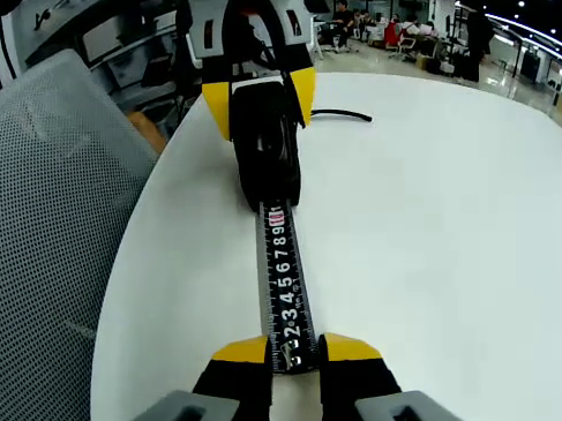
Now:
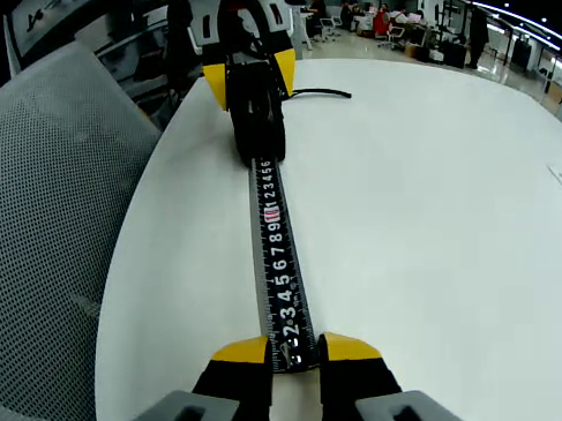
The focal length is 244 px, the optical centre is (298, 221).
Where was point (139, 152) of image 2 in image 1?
[136, 171]
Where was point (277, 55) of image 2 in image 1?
[293, 75]
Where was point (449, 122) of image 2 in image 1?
[472, 149]
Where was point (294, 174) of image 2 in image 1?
[306, 214]
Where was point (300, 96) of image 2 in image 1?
[314, 117]
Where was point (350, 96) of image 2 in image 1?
[369, 119]
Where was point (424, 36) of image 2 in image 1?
[435, 47]
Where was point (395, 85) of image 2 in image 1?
[413, 104]
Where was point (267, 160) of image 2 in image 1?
[274, 198]
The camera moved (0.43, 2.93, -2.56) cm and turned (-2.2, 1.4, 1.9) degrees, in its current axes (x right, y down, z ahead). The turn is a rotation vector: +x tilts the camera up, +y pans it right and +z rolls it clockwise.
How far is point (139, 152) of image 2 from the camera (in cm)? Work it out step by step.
Match in image 1: (136, 171)
Lens distortion: too large to triangulate
Estimated depth ≈ 26.1 cm
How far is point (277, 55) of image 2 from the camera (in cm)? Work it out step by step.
Match in image 1: (293, 75)
Lens distortion: too large to triangulate
Estimated depth ≈ 18.2 cm
